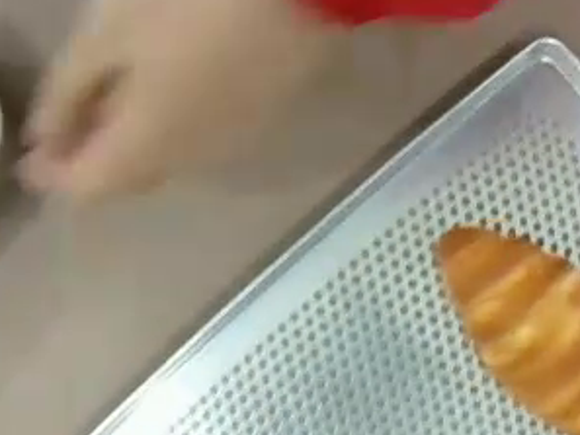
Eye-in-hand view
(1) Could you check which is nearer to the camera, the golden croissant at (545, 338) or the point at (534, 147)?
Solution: The golden croissant at (545, 338)
